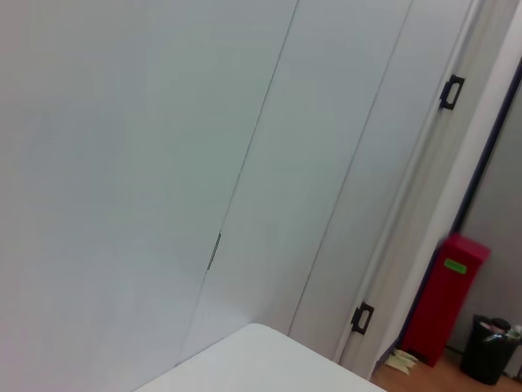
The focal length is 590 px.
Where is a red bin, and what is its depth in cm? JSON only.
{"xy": [459, 259], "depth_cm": 286.1}
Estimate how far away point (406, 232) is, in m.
2.298
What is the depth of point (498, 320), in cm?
311.8
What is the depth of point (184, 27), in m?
0.431
